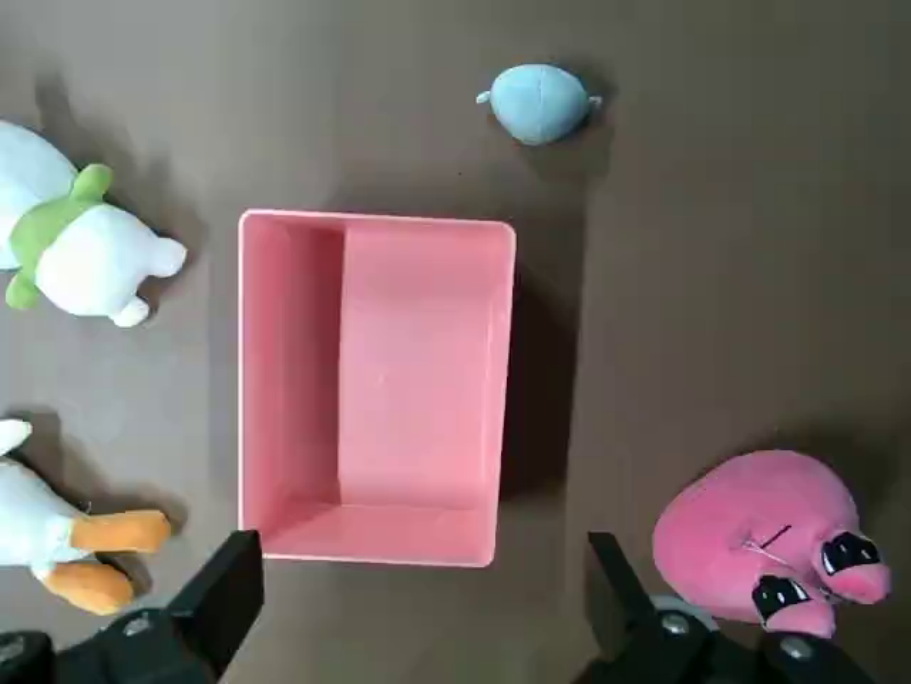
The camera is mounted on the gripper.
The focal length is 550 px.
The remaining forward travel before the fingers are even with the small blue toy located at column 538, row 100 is 14.6 inches.
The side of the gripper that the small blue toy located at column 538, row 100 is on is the right.
